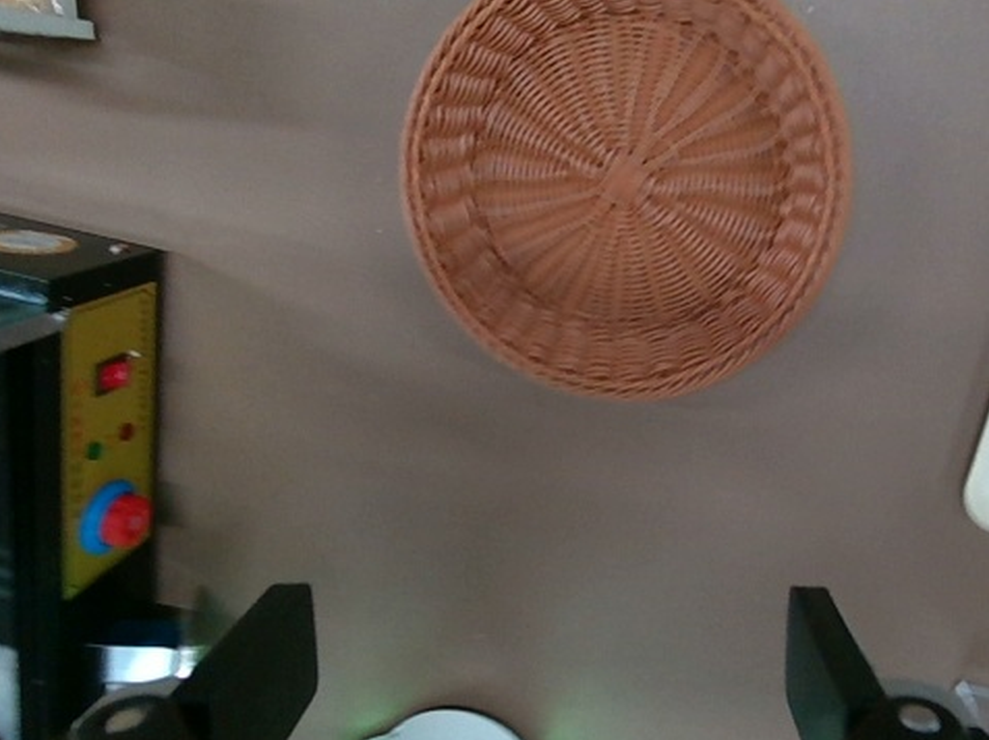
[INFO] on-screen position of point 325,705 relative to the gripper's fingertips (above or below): below
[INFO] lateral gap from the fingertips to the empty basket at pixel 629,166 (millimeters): right by 23
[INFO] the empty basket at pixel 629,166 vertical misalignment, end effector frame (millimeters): up by 105
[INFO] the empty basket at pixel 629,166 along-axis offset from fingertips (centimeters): 41.8
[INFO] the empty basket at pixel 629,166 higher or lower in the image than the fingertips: higher
